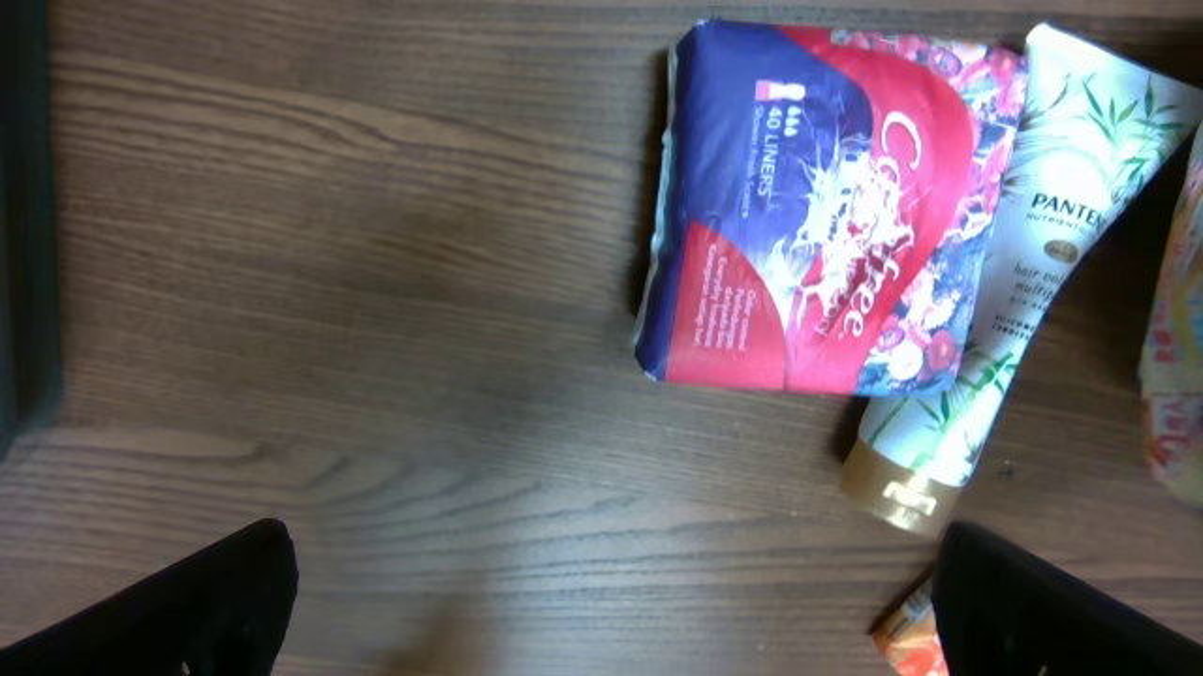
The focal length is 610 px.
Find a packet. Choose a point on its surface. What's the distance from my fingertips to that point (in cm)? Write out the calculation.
Where the fingertips would meet: at (596, 555), depth ~ 9.5 cm
Packet: at (841, 132), depth ~ 20.8 cm
Ahead = object depth - fingertip depth = 20.8 - 9.5 = 11.3 cm
Right of the fingertips ~ 8.3 cm
Down from the fingertips ~ -10.5 cm
Distance = sqrt(ahead**2 + right**2 + down**2) = sqrt(11.3**2 + 8.3**2 + (-10.5)**2) = 17.5 cm
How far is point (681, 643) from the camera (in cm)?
33.1
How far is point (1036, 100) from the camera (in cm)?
23.4
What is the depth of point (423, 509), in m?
0.305
